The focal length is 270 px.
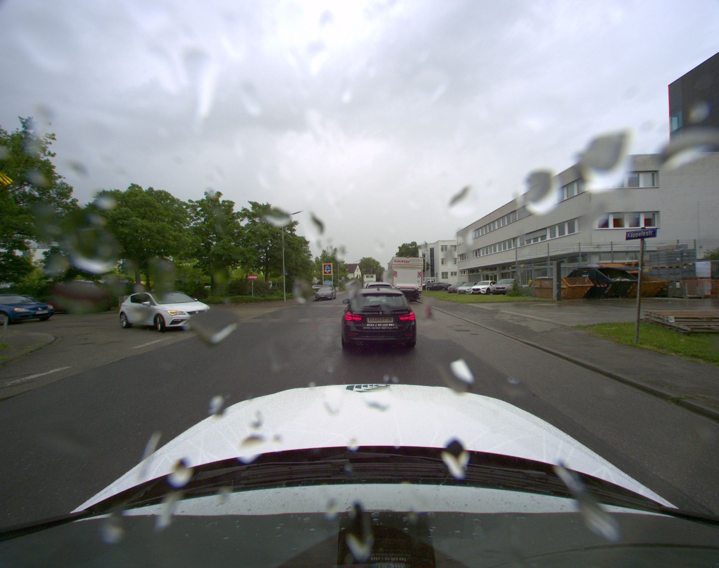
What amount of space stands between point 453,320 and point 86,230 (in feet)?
72.0

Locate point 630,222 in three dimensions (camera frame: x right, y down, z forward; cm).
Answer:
(2994, -667, 3027)

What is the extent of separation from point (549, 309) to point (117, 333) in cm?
1788

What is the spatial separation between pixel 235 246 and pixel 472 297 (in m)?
22.5

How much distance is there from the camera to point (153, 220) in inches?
740

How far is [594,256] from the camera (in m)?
24.6

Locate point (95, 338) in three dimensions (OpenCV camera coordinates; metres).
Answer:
(-8.65, 1.79, 8.65)

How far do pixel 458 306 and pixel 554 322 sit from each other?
8053 millimetres

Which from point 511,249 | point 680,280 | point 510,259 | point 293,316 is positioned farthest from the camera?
point 511,249

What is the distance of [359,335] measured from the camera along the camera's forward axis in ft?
18.9

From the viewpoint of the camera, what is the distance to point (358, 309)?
5931 millimetres

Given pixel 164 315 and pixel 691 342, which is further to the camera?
pixel 164 315

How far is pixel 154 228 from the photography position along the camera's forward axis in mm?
17054

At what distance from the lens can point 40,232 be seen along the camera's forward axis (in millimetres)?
20738

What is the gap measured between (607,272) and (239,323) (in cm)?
2361

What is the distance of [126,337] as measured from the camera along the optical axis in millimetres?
8794

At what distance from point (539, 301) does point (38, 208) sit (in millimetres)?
40094

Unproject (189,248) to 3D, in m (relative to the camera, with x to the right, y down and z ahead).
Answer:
(-13.07, -2.48, 20.07)

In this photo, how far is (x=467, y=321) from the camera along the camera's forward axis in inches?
446

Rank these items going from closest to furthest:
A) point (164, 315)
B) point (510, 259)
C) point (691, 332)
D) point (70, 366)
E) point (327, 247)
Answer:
point (70, 366), point (691, 332), point (164, 315), point (510, 259), point (327, 247)

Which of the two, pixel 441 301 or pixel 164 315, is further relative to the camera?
pixel 441 301

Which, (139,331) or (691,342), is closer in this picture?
(691,342)

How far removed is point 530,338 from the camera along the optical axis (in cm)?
757
